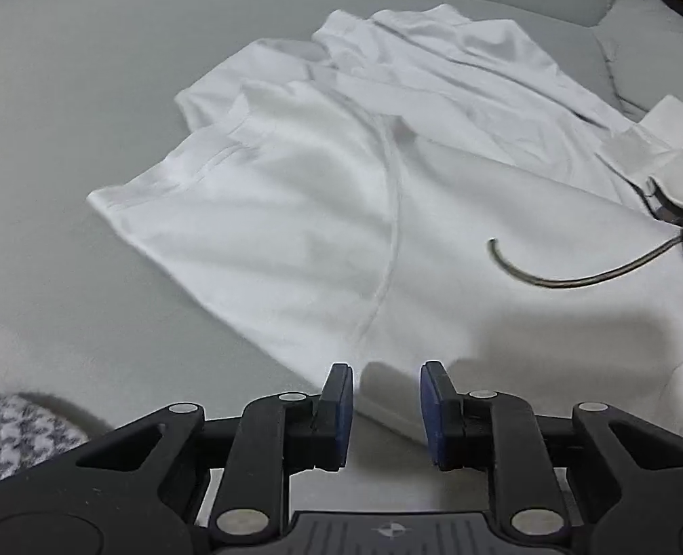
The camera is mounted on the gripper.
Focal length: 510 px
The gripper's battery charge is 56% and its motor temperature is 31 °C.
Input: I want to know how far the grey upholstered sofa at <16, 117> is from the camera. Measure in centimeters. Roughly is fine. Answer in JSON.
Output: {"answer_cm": 31}
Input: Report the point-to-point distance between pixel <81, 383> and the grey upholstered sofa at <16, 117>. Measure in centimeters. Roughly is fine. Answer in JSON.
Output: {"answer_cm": 23}
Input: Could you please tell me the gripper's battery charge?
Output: 56%
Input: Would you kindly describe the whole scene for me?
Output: A white garment lies loosely spread over a grey, padded-looking surface with seams near the top right. A thin, curved, hook-like rod reaches in from the right over the cloth. The two jaws of a dark gripper are at the bottom, and a bit of patterned material shows at the lower left.
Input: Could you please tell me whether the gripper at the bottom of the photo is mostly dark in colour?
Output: Yes, the gripper is mostly black or dark grey.
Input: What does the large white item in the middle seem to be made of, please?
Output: It seems to be made of soft woven or knitted fabric.
